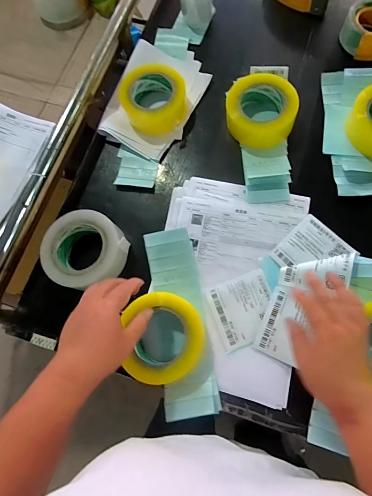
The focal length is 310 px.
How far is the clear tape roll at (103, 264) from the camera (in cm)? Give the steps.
Opposite edges: (39, 250), (128, 250)
Actual size ≈ 14.5 cm
Size in pixels = 128 − 39 = 89 px
Distance from the camera = focal length × actual size ÷ size in pixels = 310 × 14.5 ÷ 89 = 50.5 cm
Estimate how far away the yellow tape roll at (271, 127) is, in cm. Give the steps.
Opposite edges: (262, 73), (262, 149)
Actual size ≈ 13.6 cm
Size in pixels = 149 − 73 = 76 px
Distance from the camera = focal length × actual size ÷ size in pixels = 310 × 13.6 ÷ 76 = 55.5 cm
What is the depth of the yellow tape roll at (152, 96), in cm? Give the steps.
Opposite edges: (153, 64), (153, 137)
Actual size ≈ 13.4 cm
Size in pixels = 137 − 64 = 73 px
Distance from the camera = focal length × actual size ÷ size in pixels = 310 × 13.4 ÷ 73 = 56.9 cm
